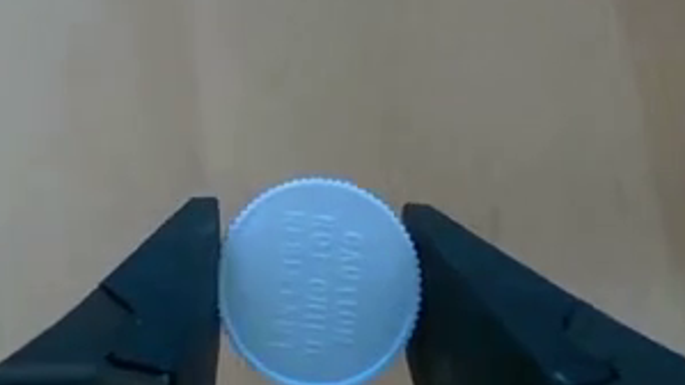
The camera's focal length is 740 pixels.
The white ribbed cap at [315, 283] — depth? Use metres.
0.099

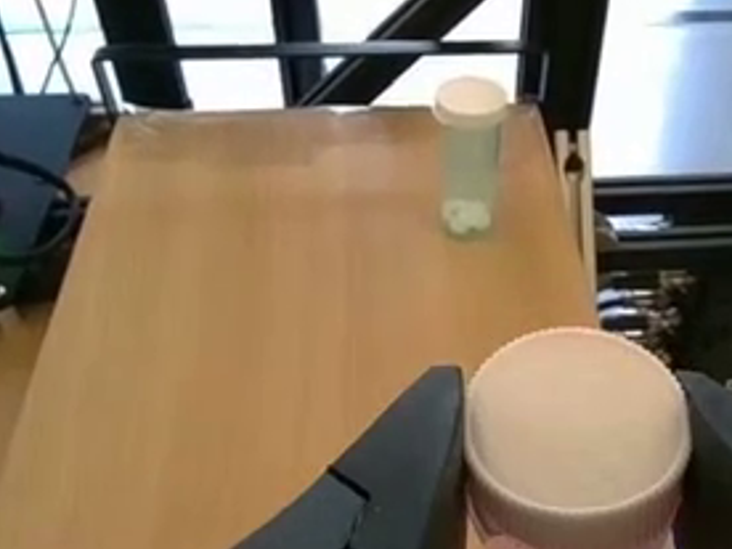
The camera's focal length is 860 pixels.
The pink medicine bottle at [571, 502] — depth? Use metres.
0.090

